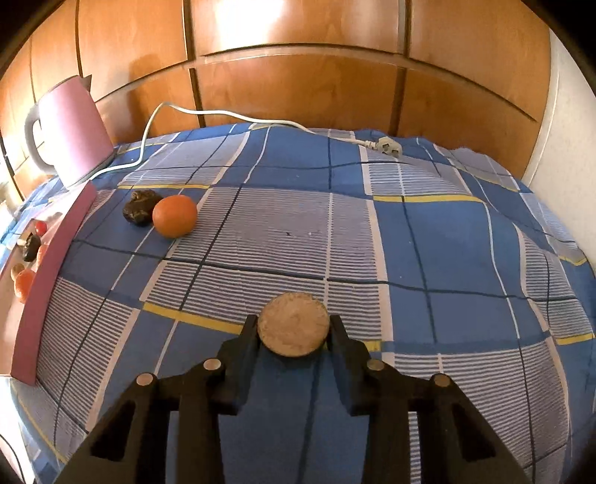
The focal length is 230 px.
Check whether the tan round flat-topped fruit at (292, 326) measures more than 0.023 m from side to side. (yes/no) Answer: Yes
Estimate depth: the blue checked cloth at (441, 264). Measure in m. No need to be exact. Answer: 0.16 m
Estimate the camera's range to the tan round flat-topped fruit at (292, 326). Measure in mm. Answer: 103 mm
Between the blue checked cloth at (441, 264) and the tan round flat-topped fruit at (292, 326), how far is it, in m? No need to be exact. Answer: 0.14 m
